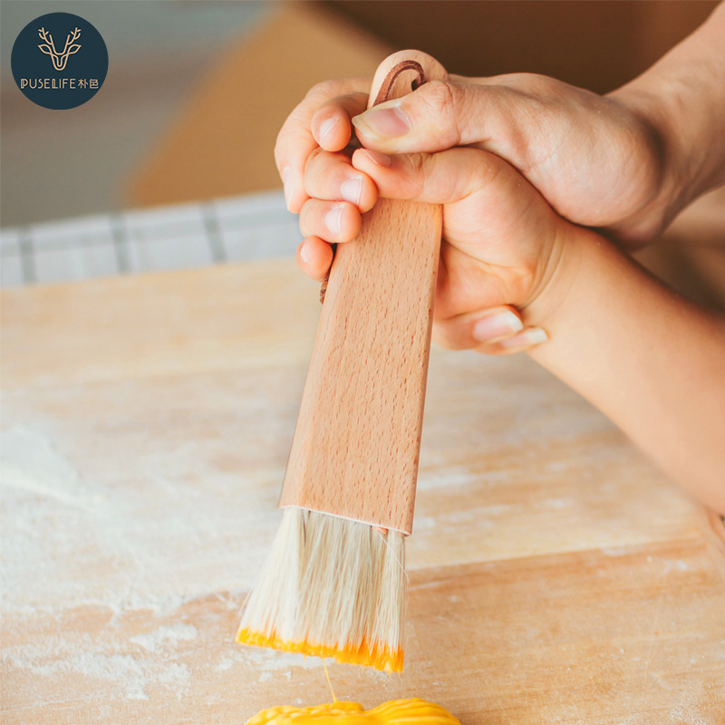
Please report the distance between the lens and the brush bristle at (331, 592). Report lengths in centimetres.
36.3 cm

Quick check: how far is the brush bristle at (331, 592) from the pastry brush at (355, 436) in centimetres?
5.2 cm

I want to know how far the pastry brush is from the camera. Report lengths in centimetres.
36.3 cm

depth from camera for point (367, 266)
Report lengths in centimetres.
38.7 cm

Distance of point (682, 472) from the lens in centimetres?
44.9 cm

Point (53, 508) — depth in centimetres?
45.3 cm

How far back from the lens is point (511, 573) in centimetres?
42.4 cm

